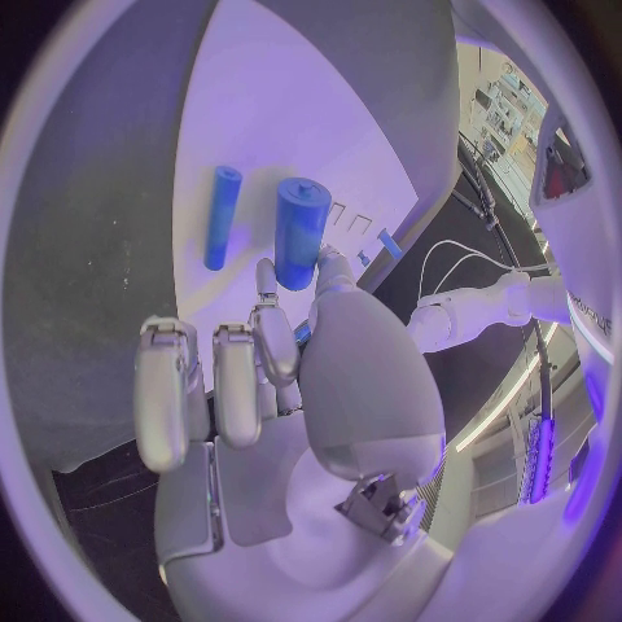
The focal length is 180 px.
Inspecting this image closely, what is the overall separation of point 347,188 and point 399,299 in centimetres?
71.1

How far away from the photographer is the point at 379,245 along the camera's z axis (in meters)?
0.323

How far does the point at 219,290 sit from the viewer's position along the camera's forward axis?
141mm

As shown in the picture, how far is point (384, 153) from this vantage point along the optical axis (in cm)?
14.1

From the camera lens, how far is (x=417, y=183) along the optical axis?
0.790 ft

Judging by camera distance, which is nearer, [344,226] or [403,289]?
[344,226]

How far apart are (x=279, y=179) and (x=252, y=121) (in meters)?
0.039

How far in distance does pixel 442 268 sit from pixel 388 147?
0.679m

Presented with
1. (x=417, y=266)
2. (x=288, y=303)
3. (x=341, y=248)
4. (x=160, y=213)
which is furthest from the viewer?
(x=417, y=266)

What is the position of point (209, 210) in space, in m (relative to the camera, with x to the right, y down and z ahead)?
(-0.056, -0.047, 0.088)

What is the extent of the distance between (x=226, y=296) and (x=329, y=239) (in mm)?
110

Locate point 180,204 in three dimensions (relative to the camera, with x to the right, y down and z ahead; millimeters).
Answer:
(-66, -45, 73)

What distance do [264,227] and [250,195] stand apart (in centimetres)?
2.8

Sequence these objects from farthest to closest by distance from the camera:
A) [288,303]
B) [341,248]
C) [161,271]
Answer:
[288,303], [341,248], [161,271]

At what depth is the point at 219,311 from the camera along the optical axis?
161mm

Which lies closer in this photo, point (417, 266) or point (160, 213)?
point (160, 213)

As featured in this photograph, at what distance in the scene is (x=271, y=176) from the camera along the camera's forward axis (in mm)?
97

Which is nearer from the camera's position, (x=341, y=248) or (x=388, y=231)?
(x=341, y=248)

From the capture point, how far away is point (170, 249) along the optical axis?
0.294 ft

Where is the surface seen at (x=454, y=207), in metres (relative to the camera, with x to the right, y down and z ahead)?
(0.610, -0.334, 0.514)

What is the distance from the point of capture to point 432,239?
0.594 meters

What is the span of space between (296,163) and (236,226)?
52 millimetres

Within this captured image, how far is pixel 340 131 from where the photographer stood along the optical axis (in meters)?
0.099
